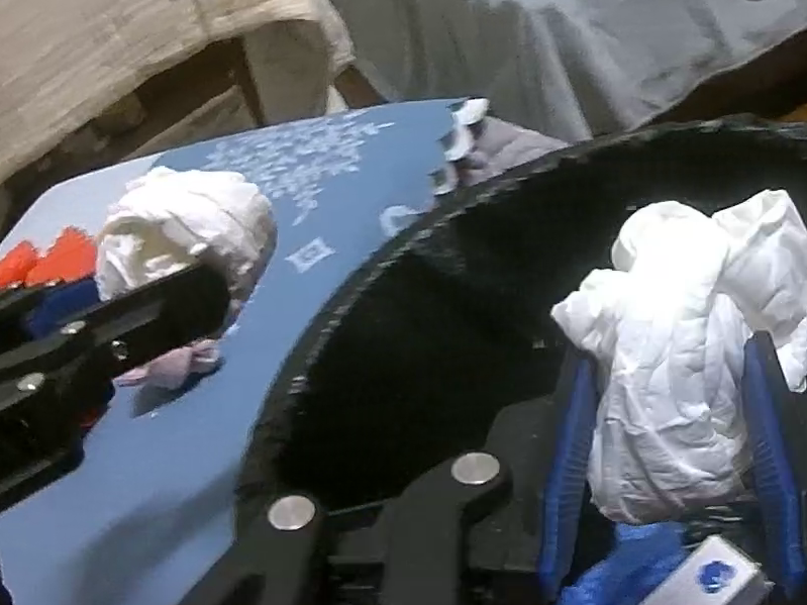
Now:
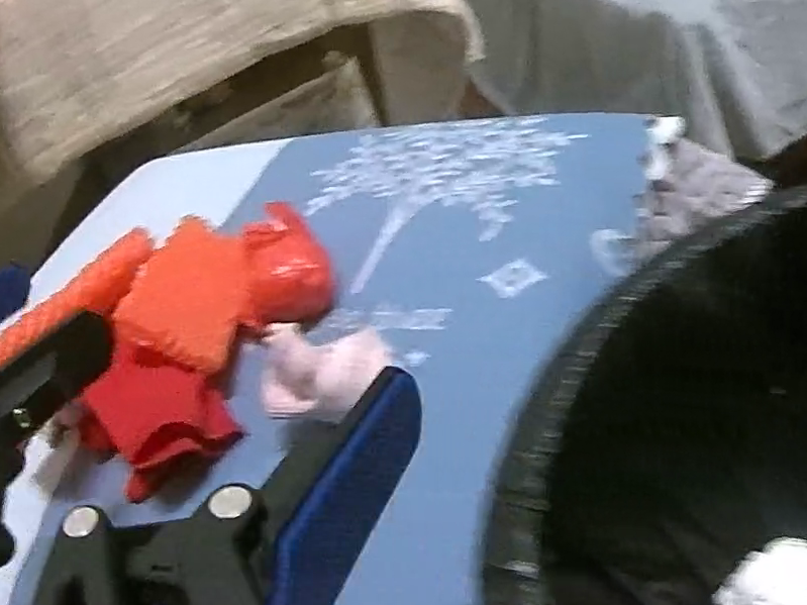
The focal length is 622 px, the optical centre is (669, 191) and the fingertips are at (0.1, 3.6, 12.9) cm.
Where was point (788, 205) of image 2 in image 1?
[534, 170]
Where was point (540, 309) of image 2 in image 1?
[323, 279]
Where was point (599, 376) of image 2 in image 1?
[350, 331]
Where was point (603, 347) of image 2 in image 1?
[353, 307]
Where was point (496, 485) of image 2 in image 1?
[256, 424]
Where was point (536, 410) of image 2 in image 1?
[294, 361]
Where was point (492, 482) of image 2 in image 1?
[254, 421]
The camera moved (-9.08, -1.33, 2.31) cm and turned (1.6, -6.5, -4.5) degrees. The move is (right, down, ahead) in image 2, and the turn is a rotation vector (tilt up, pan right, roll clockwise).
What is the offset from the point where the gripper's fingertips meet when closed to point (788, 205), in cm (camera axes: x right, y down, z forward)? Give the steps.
Same point in image 1: (534, 170)
Lens distortion: small
Without the rotation = (534, 170) rotated by (-1.6, 6.5, 4.5) degrees = (608, 180)
Shift in x = 608 − 788 = -180 px
Pixels from centre = 608 − 669 = -61 px
Depth = (focal length × move right − pixels from centre × move ahead) / shift = (622 × (-9.08) − (-61) × 2.31) / (-180) = (-5647.76 − (-140.91)) / (-180) = -5506.85 / (-180) = 30.6 cm
Right of the camera = (x − centre x) × depth / focal length = (788 − 669) × 30.6 / 622 = 5.9 cm
Down from the camera = (y − centre y) × depth / focal length = (205 − 191) × 30.6 / 622 = 0.7 cm
From the fingertips = (right, down, depth) − fingertips = (5.9, 0.7, 30.6) − (0.1, 3.6, 12.9) = (5.8, -2.9, 17.7) cm
Between the fingers? no
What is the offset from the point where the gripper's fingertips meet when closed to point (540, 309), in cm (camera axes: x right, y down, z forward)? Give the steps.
Same point in image 1: (323, 279)
Lens distortion: too large to triangulate
Depth by eye ≈ 28.7 cm
Right of the camera ≈ -6.1 cm
Down from the camera ≈ 5.6 cm
From the fingertips = (right, down, depth) − fingertips = (-6.1, 5.6, 28.7) − (0.1, 3.6, 12.9) = (-6.2, 2.0, 15.8) cm
Between the fingers? no
